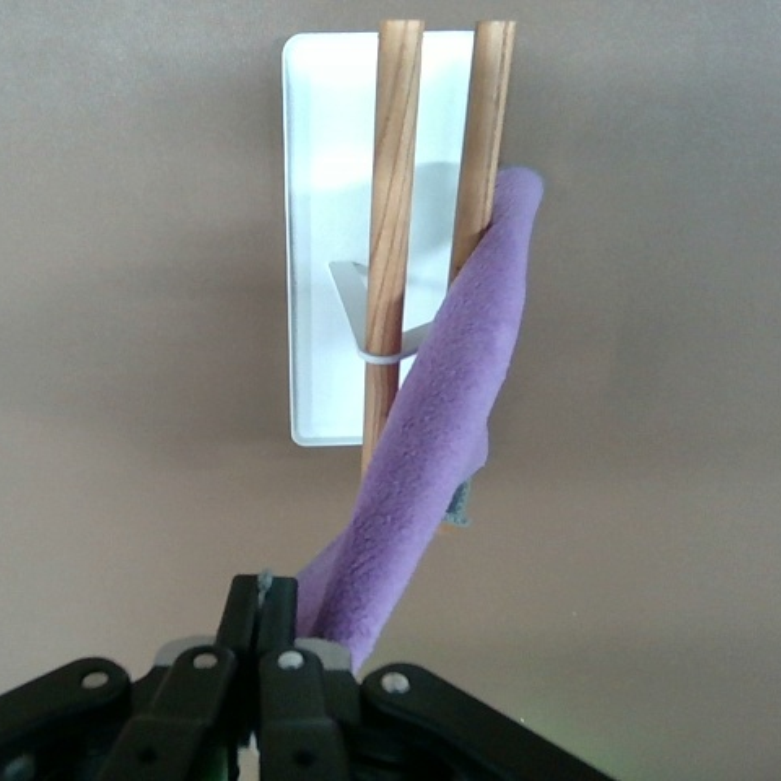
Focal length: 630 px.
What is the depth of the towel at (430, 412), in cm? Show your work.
True span ≈ 3.1 cm
Endpoints: (397, 396), (487, 441)
Span in pixels = √((487 − 397)² + (441 − 396)²) = 101 px
Depth = focal length × true span ÷ span in pixels = 630 × 3.1 ÷ 101 = 19.3 cm
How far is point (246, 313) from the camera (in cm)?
38.6
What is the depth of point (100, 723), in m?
0.10
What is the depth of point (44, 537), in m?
0.46
